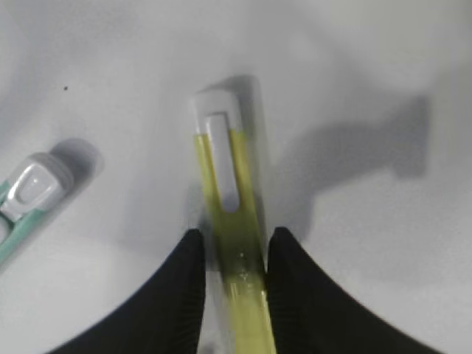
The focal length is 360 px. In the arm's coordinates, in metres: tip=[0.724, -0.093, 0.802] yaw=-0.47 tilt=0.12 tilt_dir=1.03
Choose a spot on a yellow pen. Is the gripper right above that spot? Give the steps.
Yellow pen: at (234, 243)
Going straight down, the gripper lands at: (233, 239)
Error right in the picture ~ 0.001 m
Error up in the picture ~ 0.000 m
Picture right, in the arm's axes = (cos(yaw), sin(yaw)) = (cos(-0.47), sin(-0.47)) = (0.892, -0.453)
Picture up, in the arm's axes = (-sin(yaw), cos(yaw)) = (0.453, 0.892)
Move = error right * picture right + error up * picture up = 0.001 * (0.892, -0.453) + 0.000 * (0.453, 0.892) = (0.001, 0.000) m
Target = tip + move = (0.724, -0.093) + (0.001, 0.000) = (0.725, -0.093) m
Distance to move = sqrt(0.001**2 + 0.000**2) = 0.001 m
Lined up (within 0.02 m)? 0.001 < 0.02, so yes
